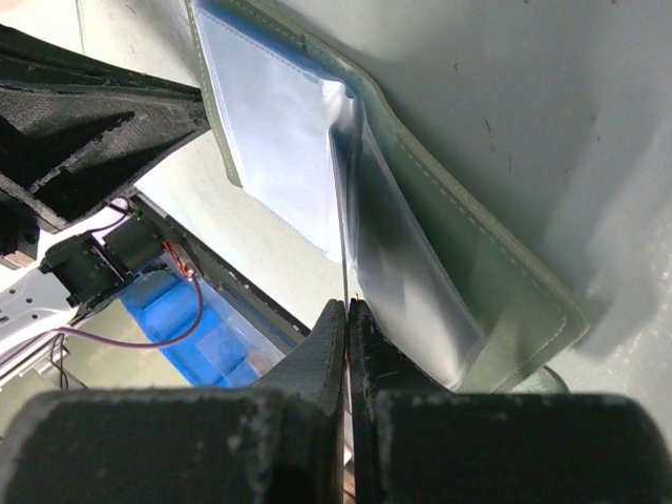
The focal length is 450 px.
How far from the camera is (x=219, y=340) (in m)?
0.759

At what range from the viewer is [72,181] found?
19.2cm

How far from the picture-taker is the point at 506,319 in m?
0.133

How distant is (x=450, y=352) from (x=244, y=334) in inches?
22.20

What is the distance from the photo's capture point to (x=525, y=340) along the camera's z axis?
0.133 m

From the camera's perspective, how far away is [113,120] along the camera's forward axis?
18.1cm

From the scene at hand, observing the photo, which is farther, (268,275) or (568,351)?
(268,275)

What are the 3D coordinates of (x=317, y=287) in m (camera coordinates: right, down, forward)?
(-0.011, 0.021, 0.273)

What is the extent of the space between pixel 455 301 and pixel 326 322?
4.4cm

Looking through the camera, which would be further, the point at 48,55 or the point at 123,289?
the point at 123,289

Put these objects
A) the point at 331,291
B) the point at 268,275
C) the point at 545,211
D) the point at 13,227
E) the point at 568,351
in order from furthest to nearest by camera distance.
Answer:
the point at 268,275
the point at 331,291
the point at 13,227
the point at 568,351
the point at 545,211

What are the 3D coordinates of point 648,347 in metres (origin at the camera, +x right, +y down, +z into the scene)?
(0.075, 0.023, 0.104)

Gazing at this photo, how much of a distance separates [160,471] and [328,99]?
110 mm

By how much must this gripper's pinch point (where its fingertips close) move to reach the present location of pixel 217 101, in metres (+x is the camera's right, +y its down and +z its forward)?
(-0.050, -0.076, 0.026)

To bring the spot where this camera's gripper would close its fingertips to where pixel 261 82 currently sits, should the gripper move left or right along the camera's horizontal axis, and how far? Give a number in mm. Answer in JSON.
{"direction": "left", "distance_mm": 28}

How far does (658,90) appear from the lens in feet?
0.224

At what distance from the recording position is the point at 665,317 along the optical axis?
9.5cm

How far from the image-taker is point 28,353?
2.881 feet

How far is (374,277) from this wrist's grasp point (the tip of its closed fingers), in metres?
0.016

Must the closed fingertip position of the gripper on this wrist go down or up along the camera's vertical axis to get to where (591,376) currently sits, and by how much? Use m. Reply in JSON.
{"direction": "down", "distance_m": 0.018}

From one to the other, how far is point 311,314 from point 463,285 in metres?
0.206

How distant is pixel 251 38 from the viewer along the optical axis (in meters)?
0.132

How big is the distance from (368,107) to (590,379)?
10.1 cm

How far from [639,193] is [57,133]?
7.61 inches

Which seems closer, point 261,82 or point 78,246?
point 261,82

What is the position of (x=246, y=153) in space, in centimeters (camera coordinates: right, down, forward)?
(-3.7, -4.0, 18.7)

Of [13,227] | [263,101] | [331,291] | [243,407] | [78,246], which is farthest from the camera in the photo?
[78,246]
